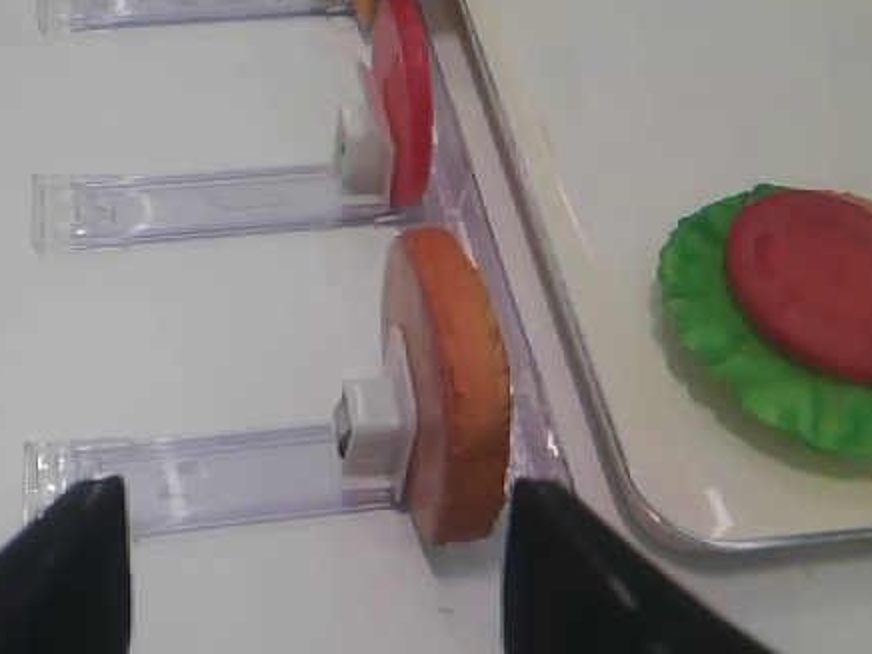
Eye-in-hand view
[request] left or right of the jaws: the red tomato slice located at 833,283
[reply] Right!
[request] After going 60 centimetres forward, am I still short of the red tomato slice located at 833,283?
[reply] nope
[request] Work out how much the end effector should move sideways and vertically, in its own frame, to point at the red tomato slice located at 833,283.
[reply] Right 19.1 centimetres, down 5.9 centimetres
